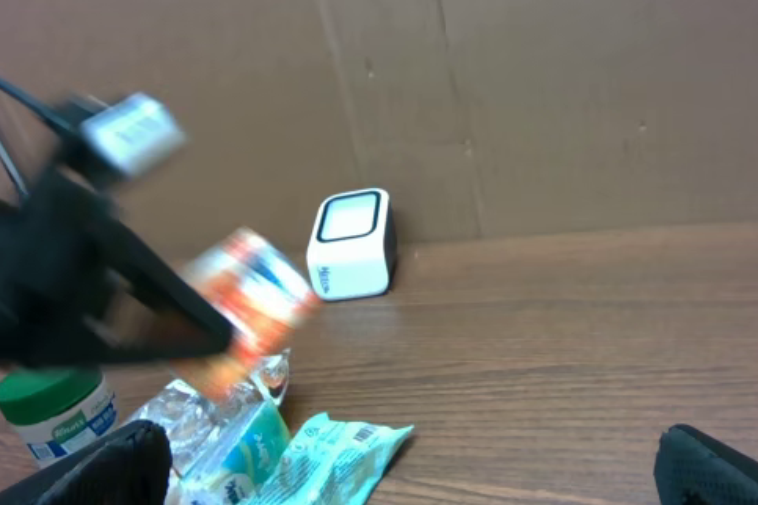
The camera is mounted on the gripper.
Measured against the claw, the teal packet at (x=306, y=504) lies left.
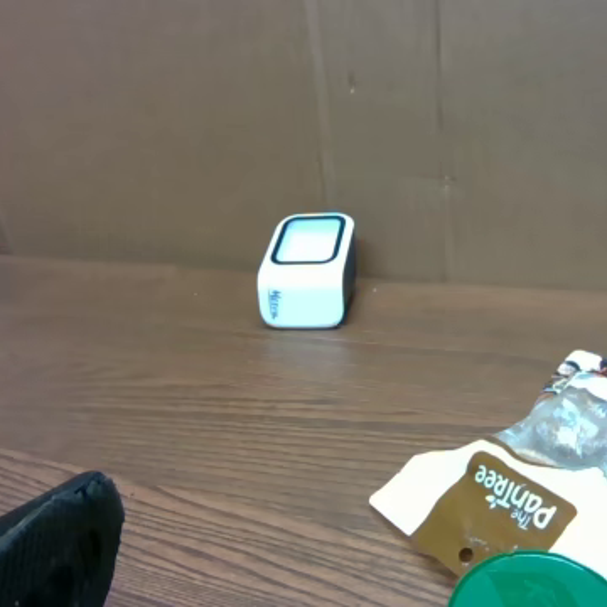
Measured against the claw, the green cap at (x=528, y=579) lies right.
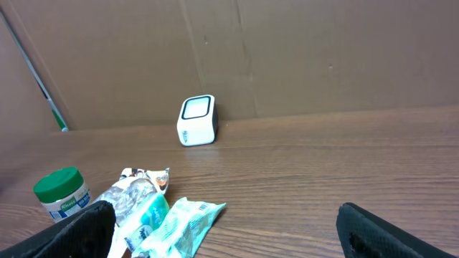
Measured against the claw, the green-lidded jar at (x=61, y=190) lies left.
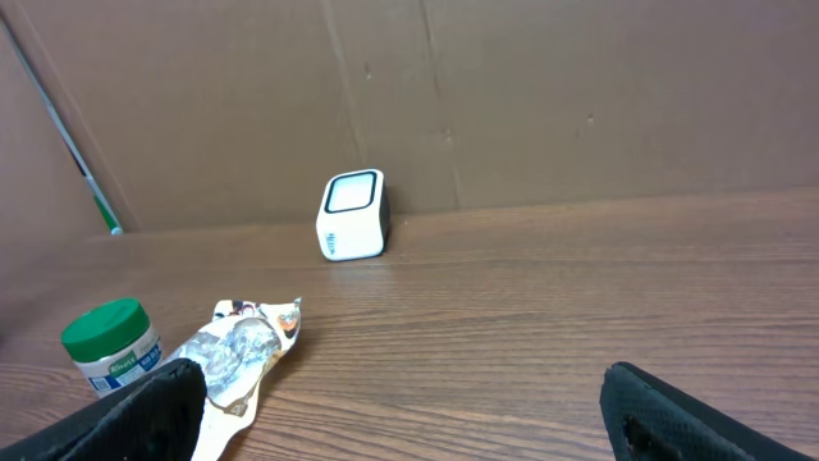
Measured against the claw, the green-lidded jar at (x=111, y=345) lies left.
